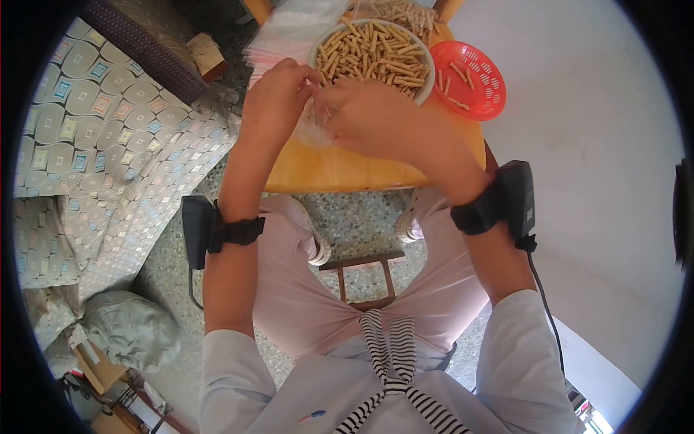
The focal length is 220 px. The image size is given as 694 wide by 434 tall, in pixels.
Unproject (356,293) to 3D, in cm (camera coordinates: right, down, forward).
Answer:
(1.6, 30.8, 84.3)

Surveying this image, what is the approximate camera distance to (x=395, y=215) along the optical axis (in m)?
0.81

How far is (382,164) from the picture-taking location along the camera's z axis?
35.9cm

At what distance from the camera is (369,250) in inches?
32.38

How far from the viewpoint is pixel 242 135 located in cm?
20.1

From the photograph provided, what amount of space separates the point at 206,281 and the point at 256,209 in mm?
109

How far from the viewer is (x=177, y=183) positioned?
568mm

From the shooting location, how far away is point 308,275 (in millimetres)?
391

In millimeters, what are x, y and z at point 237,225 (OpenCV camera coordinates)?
(-114, 10, 200)

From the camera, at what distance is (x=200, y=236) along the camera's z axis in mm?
172

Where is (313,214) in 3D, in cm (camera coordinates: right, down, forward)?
(-14.3, -0.5, 81.3)

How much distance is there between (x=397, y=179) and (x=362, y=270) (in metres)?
0.55

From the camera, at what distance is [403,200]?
81.8 cm

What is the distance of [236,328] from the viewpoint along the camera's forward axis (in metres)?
0.21
